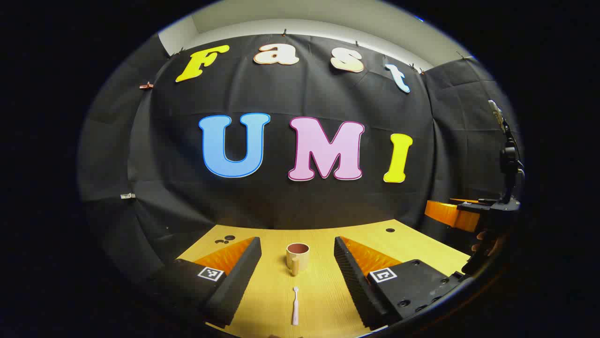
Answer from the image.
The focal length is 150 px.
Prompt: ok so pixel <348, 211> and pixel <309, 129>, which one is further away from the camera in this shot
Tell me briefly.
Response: The farther one is pixel <348, 211>.

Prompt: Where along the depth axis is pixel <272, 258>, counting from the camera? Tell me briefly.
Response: 475 mm.

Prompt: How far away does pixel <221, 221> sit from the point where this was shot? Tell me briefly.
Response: That's 675 mm.

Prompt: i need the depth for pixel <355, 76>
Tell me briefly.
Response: Maybe 599 mm.

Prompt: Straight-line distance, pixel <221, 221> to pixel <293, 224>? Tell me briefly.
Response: Roughly 385 mm in a straight line.

